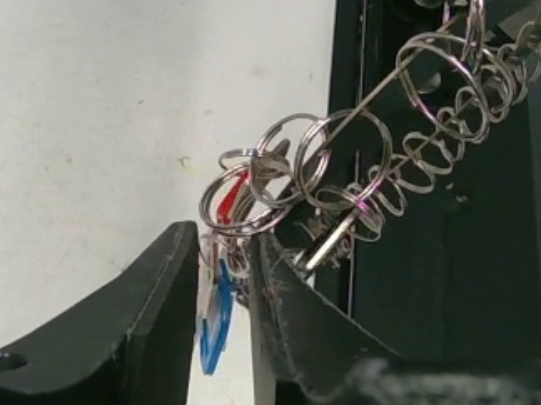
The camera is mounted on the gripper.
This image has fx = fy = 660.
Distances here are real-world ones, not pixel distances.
Point (142, 219) lies at a distance from point (182, 130) of about 8 cm.
Taking depth into account, point (516, 202) and point (298, 107) are 18 cm apart.
Point (298, 107) lies at roughly 52 cm from the camera.
The difference in camera distance, point (516, 202) minus point (65, 324), is 41 cm.
Point (142, 219) sits 48 cm from the camera.
Point (505, 227) appears at a camera distance of 49 cm.
